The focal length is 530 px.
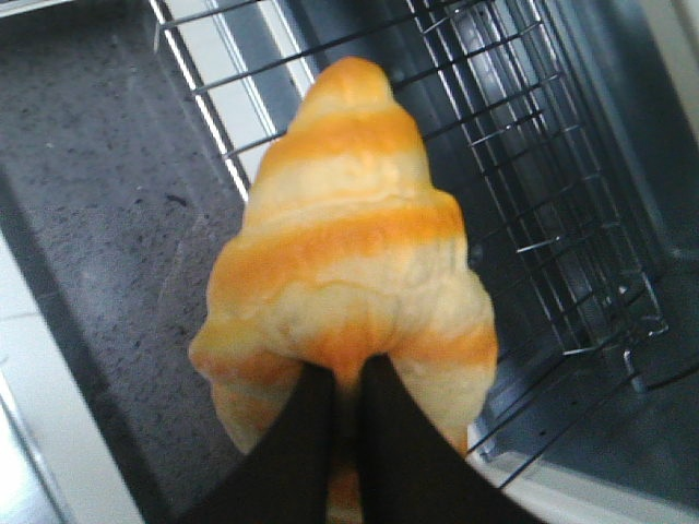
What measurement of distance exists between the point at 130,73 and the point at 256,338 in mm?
182

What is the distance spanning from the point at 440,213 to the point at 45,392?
0.147 m

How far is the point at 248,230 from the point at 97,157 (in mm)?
142

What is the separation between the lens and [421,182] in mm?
127

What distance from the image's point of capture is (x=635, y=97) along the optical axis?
0.319 metres

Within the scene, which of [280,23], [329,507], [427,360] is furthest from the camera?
[280,23]

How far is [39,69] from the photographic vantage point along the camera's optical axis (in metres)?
0.226

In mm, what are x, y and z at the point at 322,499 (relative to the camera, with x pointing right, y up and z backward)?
(-4, -32, -69)

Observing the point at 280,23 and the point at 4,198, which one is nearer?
the point at 4,198

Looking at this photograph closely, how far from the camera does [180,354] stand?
235mm

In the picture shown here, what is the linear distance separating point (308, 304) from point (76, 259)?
0.508 ft

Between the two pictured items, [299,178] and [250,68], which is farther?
[250,68]

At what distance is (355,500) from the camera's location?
0.335 feet

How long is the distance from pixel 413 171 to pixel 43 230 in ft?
0.550

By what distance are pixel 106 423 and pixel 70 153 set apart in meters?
0.112

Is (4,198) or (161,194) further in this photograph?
(161,194)

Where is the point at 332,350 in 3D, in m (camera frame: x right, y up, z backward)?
(-0.004, -0.020, -0.106)

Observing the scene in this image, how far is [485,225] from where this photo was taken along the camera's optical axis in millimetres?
296

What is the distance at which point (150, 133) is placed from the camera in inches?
9.53

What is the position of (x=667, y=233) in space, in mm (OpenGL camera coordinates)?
(196, 11, -336)

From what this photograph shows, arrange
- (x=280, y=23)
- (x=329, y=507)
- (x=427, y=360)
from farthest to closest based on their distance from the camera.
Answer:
(x=280, y=23), (x=427, y=360), (x=329, y=507)

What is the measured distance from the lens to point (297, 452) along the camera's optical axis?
77 millimetres

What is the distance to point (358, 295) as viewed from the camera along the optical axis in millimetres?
110
